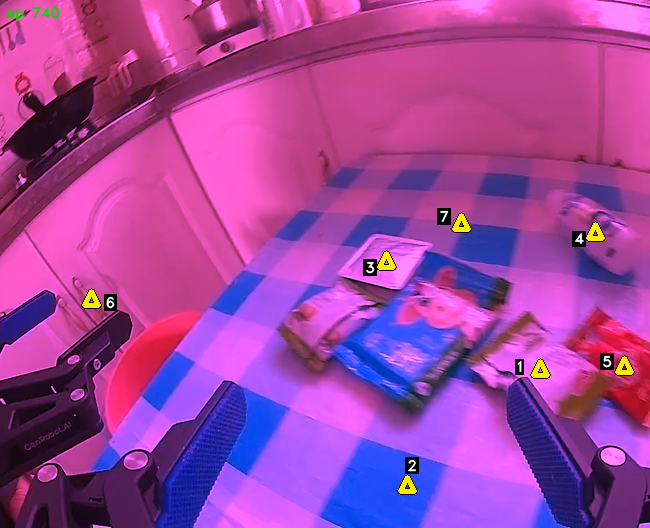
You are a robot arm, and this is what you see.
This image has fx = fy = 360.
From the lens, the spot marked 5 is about 150 millimeters away.
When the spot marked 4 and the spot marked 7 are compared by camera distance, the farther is the spot marked 7.
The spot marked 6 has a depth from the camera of 639 millimeters.
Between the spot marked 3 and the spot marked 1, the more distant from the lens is the spot marked 3.
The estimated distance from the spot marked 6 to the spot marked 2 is 721 millimeters.
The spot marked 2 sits 165 millimeters from the camera.
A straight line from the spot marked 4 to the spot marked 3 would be 178 millimeters long.
